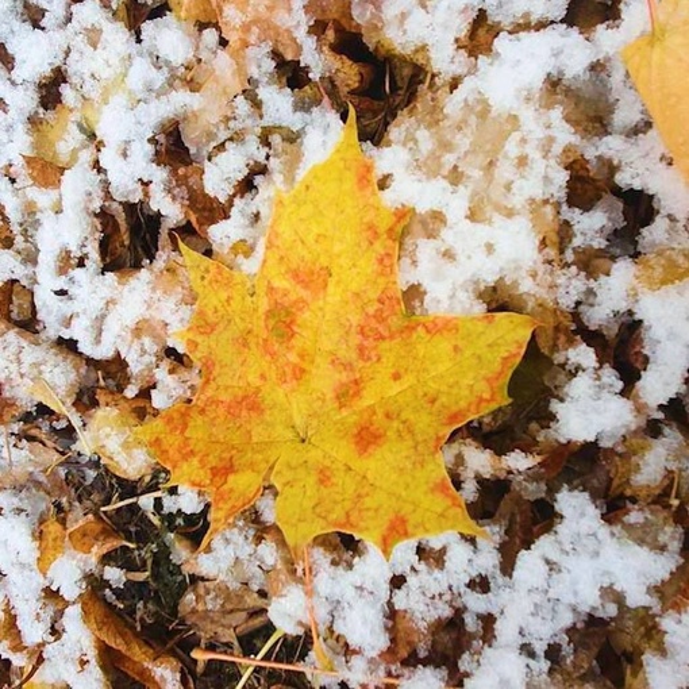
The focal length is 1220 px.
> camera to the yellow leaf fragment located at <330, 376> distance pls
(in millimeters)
356 millimeters
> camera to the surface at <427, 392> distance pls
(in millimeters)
346 millimeters
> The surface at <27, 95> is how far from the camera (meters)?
0.422 meters
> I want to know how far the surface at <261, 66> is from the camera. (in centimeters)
39.5 centimeters
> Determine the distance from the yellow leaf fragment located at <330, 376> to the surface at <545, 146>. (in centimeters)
9.4 centimeters
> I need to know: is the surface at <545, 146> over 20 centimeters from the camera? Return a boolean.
true
